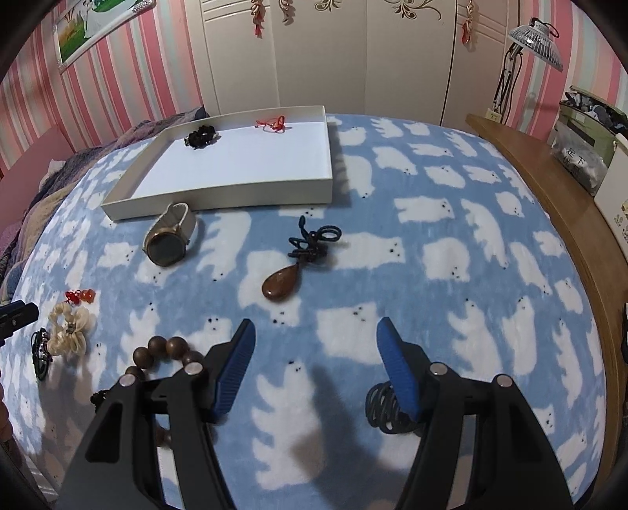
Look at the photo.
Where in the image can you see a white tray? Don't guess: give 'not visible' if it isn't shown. x=220, y=200
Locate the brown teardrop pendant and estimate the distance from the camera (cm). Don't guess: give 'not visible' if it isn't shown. x=281, y=285, 19.2 cm
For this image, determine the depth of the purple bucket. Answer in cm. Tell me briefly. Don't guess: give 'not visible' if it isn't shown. not visible
